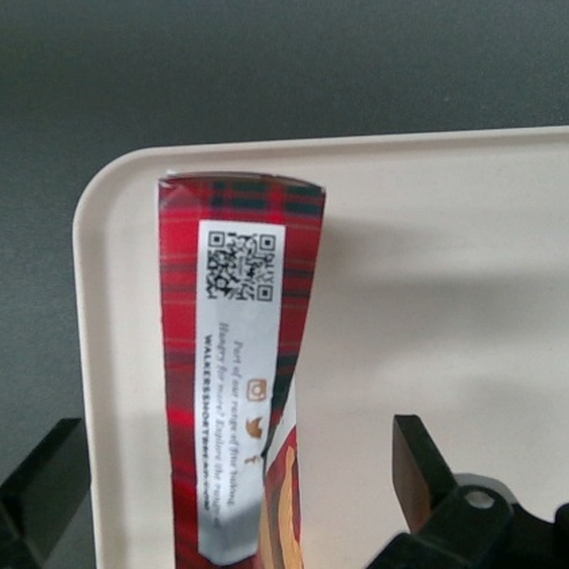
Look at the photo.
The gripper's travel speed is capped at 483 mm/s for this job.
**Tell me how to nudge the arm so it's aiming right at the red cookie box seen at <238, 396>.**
0 cm to the right, 3 cm up

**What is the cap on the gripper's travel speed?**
The gripper's travel speed is capped at 483 mm/s.

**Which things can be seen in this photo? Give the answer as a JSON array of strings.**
["red tartan box", "off-white tray", "dark gray surface", "black gripper fingers"]

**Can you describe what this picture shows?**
A red tartan shortbread box with a QR code on its white label sits in an off-white tray on a dark gray surface, with black gripper fingers at the lower edges.

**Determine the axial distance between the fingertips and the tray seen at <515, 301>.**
about 7 cm

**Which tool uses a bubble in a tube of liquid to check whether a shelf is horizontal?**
A spirit level

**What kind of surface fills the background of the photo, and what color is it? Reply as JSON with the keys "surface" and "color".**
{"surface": "plain, flat surface", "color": "dark gray"}

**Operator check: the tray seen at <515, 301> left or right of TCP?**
right

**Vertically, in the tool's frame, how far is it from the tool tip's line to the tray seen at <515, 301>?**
2 cm up

